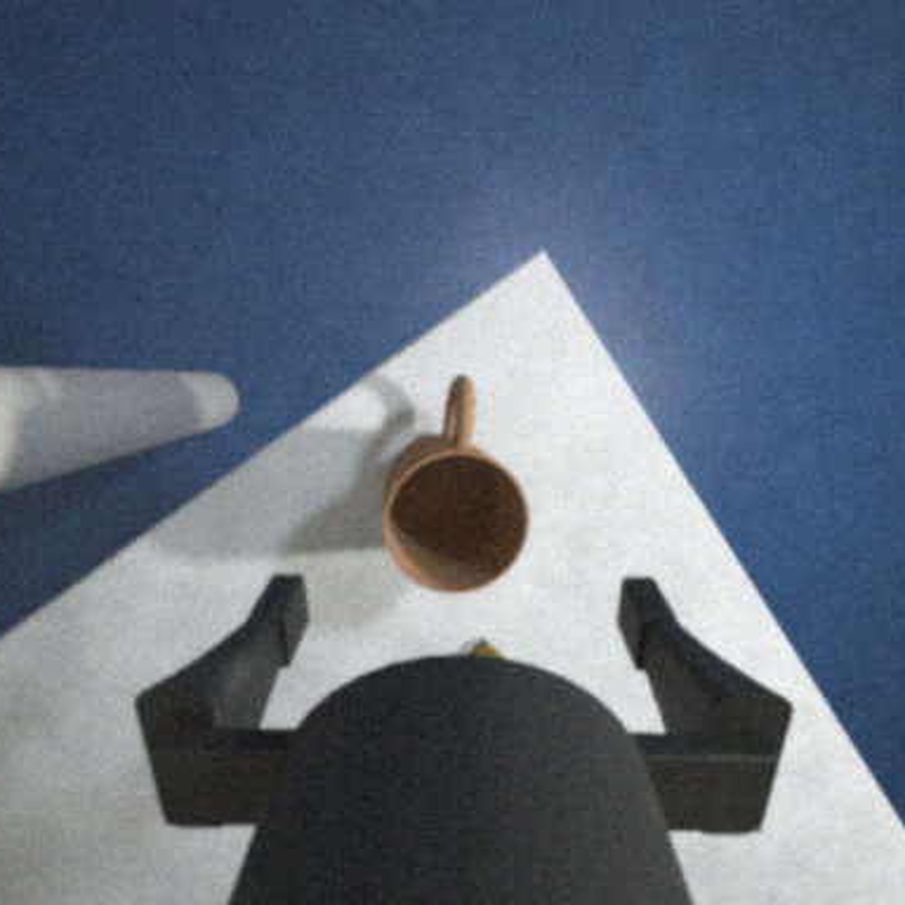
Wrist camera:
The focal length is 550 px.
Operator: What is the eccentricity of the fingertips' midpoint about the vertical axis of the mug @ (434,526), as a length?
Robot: 14 millimetres
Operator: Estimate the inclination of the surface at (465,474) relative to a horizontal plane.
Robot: 0 deg
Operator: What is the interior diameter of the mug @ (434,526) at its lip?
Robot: 68 millimetres
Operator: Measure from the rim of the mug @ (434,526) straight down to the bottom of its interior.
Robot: 75 millimetres
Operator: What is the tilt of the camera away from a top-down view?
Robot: 11 deg
